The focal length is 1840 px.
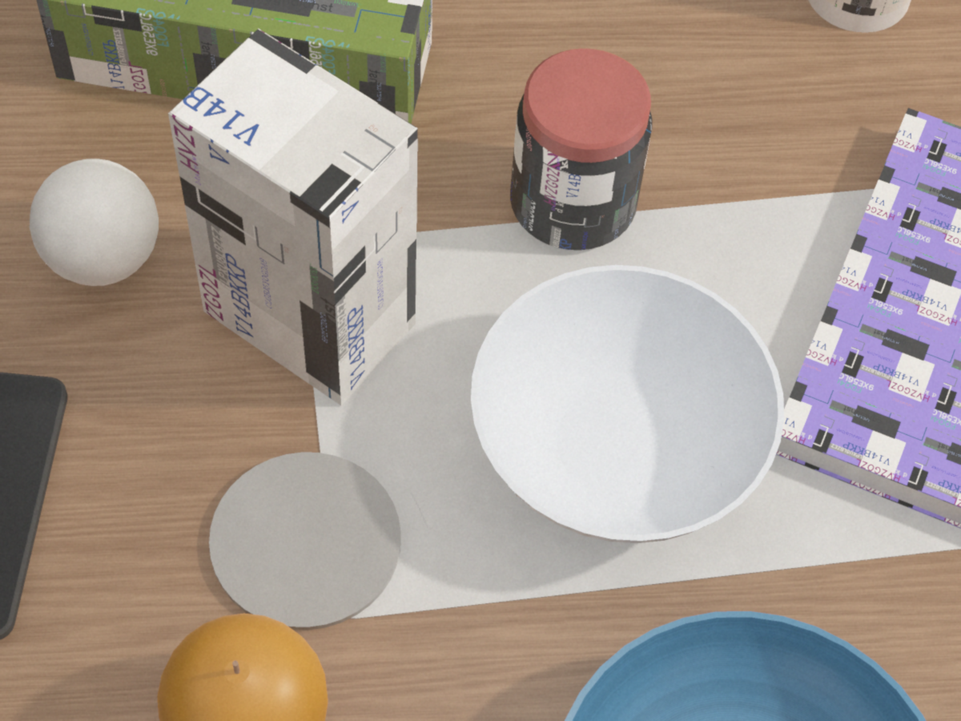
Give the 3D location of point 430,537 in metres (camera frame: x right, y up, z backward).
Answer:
(-0.025, -0.089, -0.923)

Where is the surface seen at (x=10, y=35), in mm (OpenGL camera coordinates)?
(-274, 190, -1074)

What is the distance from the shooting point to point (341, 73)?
1.007 m

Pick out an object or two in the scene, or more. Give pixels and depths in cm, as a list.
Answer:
- bowl [627, 403]: 96.0 cm
- jar [580, 149]: 93.0 cm

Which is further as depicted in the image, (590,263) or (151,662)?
(590,263)

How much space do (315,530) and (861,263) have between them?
0.326 meters

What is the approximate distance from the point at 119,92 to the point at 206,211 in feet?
0.666

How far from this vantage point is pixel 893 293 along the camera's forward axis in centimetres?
98.1

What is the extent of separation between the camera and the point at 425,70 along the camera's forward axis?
1.072m

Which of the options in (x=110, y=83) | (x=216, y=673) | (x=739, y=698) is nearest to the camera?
(x=216, y=673)

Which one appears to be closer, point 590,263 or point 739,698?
point 739,698

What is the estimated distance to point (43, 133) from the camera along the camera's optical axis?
1039mm

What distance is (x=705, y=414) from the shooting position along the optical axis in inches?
37.47

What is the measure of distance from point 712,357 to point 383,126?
22.7cm

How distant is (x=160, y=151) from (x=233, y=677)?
0.350 m

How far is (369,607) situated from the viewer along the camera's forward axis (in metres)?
0.902

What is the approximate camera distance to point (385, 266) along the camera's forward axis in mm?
898

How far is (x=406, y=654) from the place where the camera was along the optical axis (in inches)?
35.12
